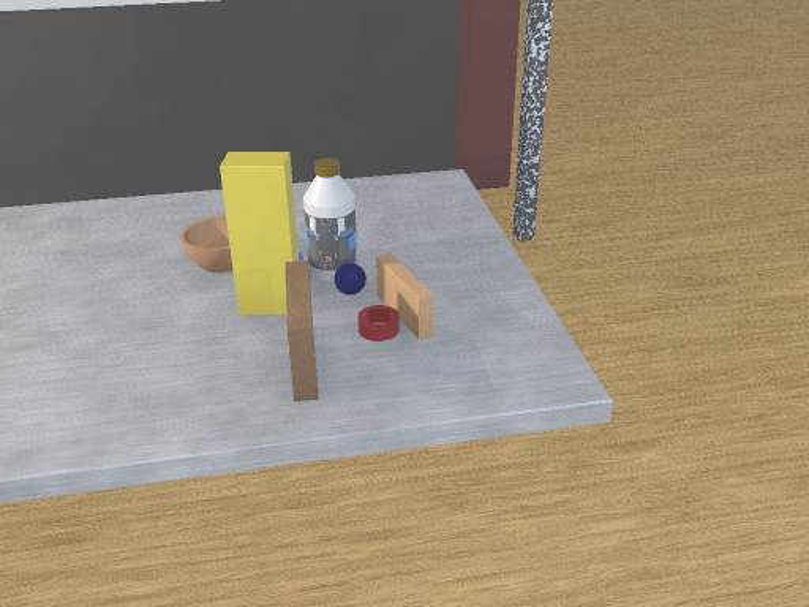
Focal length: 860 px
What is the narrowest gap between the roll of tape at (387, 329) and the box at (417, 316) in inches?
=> 0.3 inches
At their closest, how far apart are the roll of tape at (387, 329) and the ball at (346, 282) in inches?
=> 1.9 inches
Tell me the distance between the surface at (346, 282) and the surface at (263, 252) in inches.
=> 4.5 inches
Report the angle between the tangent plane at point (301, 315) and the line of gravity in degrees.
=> 90 deg
